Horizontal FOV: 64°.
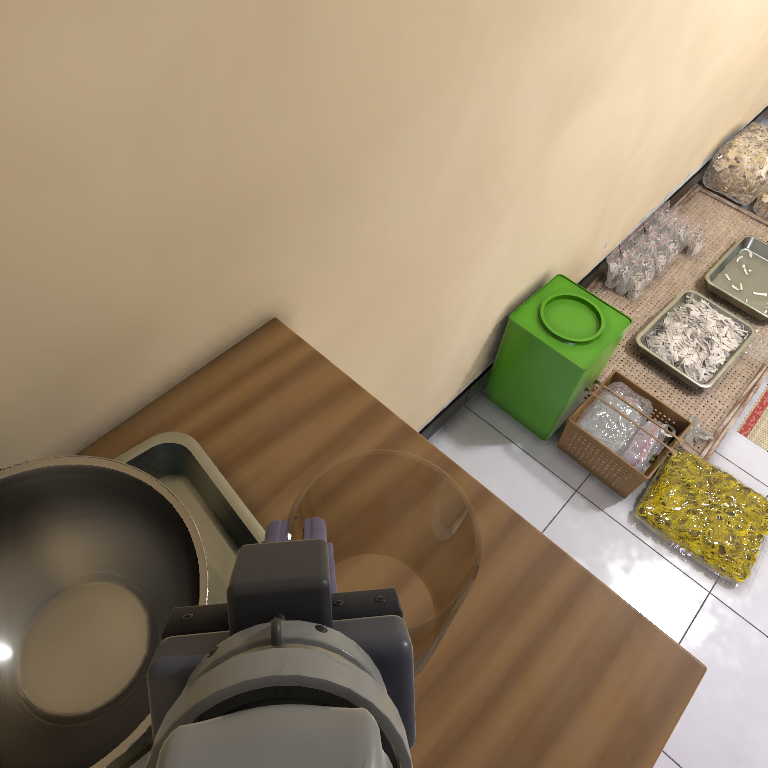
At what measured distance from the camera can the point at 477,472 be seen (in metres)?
1.71

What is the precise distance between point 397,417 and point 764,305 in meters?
1.95

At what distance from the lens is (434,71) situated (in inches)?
29.76

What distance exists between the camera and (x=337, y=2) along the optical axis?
1.898 ft

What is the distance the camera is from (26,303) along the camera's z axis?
20.50 inches

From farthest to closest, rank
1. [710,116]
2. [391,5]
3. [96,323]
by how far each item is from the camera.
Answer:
[710,116] → [391,5] → [96,323]

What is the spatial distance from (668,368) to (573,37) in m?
1.23

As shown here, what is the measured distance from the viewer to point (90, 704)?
535 millimetres

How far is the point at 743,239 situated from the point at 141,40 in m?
2.37

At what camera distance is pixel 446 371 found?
1.53 metres

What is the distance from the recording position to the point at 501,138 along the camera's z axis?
3.276 feet

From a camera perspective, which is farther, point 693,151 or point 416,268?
point 693,151

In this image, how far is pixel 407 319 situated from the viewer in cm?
115.2

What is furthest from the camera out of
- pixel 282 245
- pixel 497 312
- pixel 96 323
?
pixel 497 312

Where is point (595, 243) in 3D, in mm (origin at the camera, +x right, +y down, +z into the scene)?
(653, -434, 1897)

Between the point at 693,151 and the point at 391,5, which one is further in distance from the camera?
the point at 693,151

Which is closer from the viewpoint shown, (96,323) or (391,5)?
(96,323)

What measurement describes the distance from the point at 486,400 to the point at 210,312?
49.46 inches

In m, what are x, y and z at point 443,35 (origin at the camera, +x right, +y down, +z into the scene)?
(0.070, -0.412, 0.727)

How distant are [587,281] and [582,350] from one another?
0.65 metres

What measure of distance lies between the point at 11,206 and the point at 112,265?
11.0 cm

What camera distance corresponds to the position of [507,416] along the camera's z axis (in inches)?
71.73

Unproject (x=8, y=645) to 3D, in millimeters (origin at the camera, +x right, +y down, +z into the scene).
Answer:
(-337, 235, 552)
